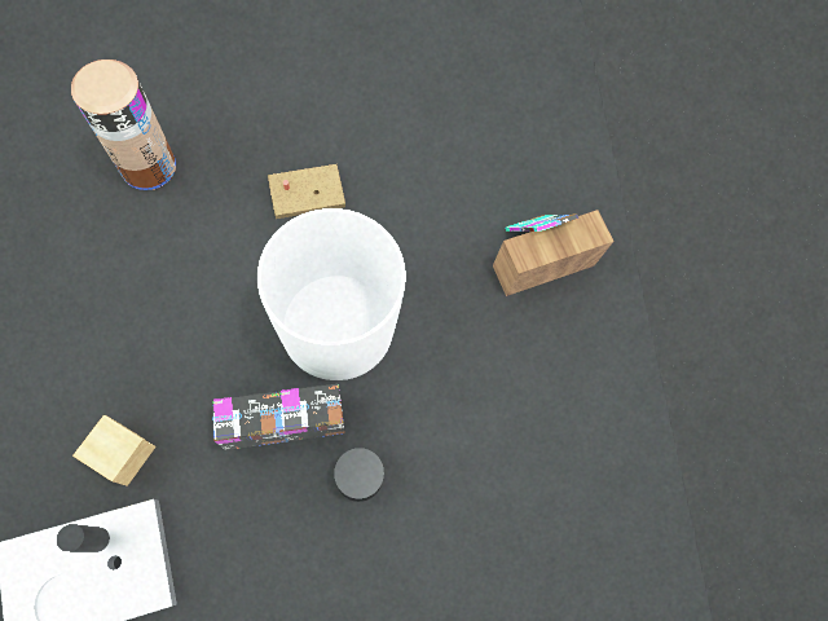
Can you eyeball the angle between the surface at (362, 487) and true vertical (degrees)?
approximately 90 deg
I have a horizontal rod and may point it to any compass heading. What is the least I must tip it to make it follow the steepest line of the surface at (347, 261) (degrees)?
approximately 88 deg
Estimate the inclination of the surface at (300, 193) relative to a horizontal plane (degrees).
approximately 0 deg
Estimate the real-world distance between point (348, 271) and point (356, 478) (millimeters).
approximately 193 millimeters
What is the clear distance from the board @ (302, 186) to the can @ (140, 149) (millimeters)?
approximately 91 millimeters
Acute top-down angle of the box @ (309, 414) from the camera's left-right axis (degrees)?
approximately 9 deg
